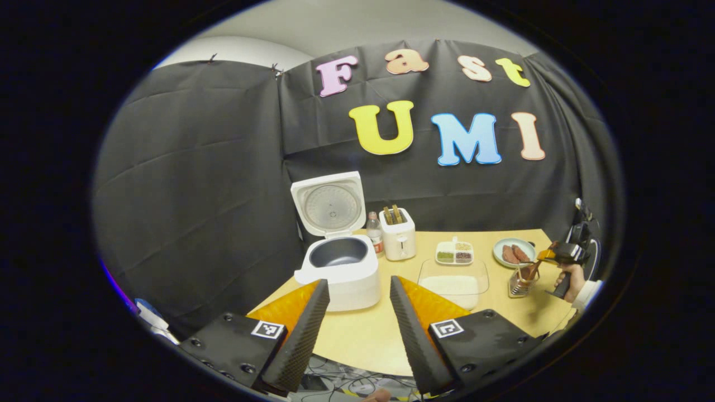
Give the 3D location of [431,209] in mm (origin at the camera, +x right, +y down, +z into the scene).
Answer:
(224, 16, 515)

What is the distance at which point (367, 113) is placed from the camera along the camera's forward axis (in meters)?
0.446

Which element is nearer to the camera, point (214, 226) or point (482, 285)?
point (482, 285)

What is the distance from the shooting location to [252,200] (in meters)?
0.482

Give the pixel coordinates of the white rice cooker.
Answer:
(343,273)

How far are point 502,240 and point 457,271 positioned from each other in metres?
0.213

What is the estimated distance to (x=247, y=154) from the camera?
452mm

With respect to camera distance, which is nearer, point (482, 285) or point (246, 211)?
point (482, 285)

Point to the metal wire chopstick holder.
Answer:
(521,284)

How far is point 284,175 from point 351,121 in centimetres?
31.6

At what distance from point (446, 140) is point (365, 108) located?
0.250m

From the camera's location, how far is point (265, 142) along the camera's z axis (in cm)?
50.1

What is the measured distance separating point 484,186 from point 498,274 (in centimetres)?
29.0

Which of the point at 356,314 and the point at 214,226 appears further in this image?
the point at 214,226

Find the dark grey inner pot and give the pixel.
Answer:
(338, 252)

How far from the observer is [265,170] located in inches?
20.41

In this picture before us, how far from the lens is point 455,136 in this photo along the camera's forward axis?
0.398m

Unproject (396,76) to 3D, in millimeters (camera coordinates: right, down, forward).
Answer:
(107, -412, 370)

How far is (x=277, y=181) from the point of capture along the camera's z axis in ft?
1.856

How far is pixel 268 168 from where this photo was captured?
0.530m
